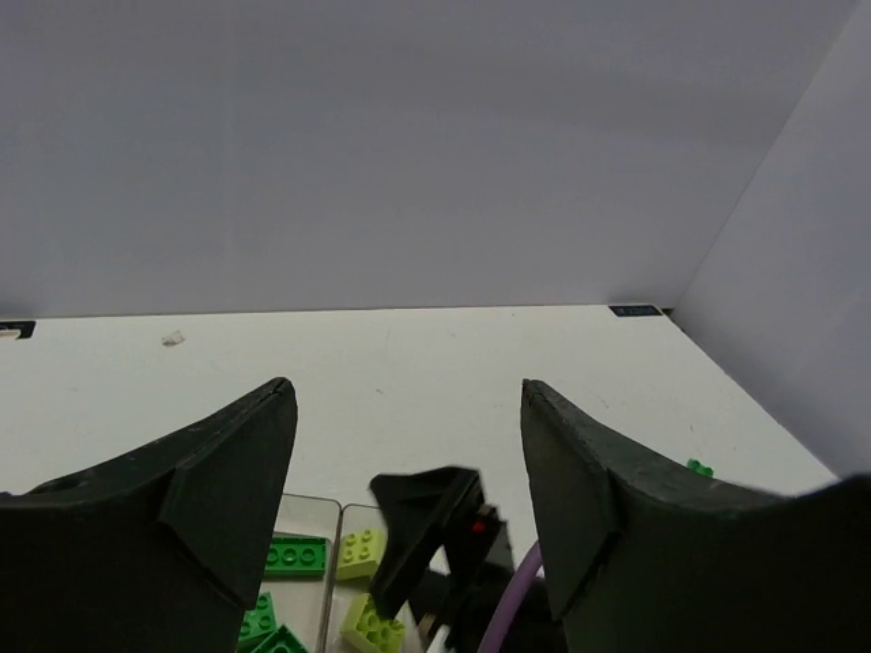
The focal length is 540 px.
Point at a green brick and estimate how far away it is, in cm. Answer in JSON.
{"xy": [294, 557], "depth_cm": 46.9}
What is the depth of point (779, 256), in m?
0.85
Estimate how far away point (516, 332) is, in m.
0.83
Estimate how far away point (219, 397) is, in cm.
60.7
